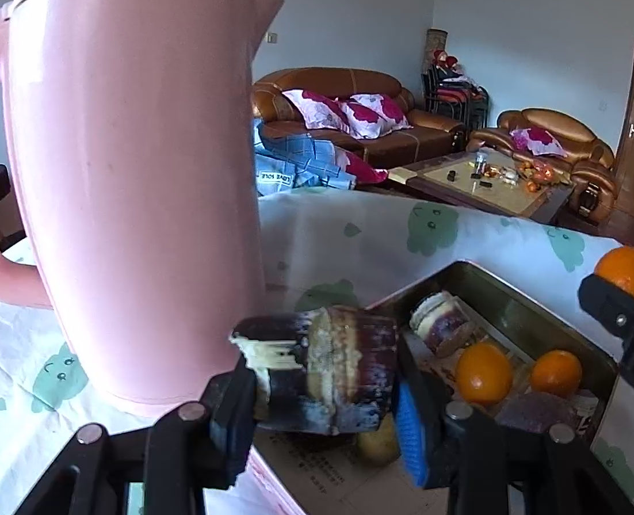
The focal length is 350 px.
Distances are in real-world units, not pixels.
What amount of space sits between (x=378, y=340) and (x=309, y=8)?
316.9 cm

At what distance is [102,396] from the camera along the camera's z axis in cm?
17.9

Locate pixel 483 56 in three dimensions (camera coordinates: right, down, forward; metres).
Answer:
(1.975, -2.400, 3.368)

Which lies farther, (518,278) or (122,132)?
(518,278)

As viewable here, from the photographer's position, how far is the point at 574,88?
278.6 cm

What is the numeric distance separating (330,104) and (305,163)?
116.3cm

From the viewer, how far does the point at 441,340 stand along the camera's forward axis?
20.8 centimetres

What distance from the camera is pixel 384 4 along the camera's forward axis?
2957mm

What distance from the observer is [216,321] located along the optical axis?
0.174 meters

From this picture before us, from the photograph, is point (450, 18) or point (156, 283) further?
point (450, 18)

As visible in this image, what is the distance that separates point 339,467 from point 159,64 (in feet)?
0.640

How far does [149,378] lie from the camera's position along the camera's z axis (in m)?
0.163

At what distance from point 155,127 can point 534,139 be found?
11.583ft

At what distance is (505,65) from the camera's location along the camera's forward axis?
10.613ft

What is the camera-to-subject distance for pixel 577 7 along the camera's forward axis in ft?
7.622

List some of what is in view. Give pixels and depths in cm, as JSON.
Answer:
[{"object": "tray", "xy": [519, 307], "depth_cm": 22.0}, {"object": "purple fruit", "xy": [537, 407], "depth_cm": 13.6}, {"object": "pink kettle", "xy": [128, 172], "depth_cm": 11.7}, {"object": "yellowish fruit", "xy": [379, 443], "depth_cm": 15.0}]

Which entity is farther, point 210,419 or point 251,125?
point 251,125

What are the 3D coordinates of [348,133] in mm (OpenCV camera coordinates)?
(211, -828, 2257)
